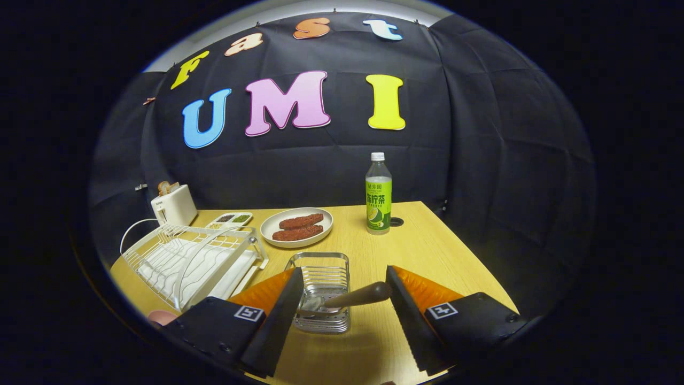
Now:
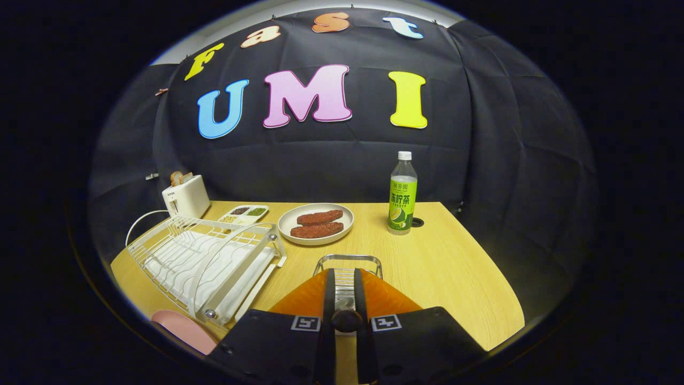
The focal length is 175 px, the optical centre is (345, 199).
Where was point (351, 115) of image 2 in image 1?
[330, 120]
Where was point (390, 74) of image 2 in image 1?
[367, 77]
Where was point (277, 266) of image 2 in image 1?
[259, 268]
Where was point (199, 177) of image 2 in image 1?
[185, 187]
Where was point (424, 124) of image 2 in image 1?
[402, 125]
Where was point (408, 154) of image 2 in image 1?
[381, 154]
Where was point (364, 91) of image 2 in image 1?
[342, 96]
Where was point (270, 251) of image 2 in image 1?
[252, 254]
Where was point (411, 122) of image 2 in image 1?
[389, 124]
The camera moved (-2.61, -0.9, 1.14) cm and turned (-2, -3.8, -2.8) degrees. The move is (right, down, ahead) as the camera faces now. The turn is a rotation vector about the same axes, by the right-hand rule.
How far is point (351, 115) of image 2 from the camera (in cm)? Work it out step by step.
Match in image 1: (330, 120)
Lens distortion: too large to triangulate
Depth: about 57.6 cm
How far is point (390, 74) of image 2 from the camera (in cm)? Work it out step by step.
Match in image 1: (367, 77)
Lens distortion: too large to triangulate
Depth: about 51.3 cm
